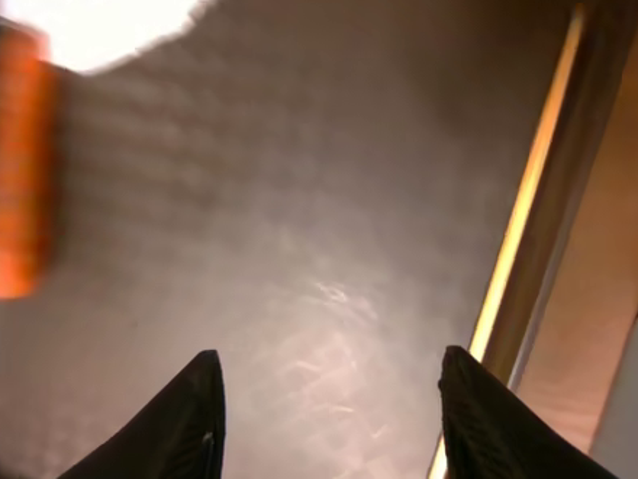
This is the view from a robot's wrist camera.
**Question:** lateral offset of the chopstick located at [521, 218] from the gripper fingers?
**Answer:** Right by 7.9 cm

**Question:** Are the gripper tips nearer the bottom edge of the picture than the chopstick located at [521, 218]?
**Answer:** Yep

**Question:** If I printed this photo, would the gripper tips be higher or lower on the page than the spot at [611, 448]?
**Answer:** Higher

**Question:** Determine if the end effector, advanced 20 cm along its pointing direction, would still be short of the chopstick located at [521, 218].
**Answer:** Nope

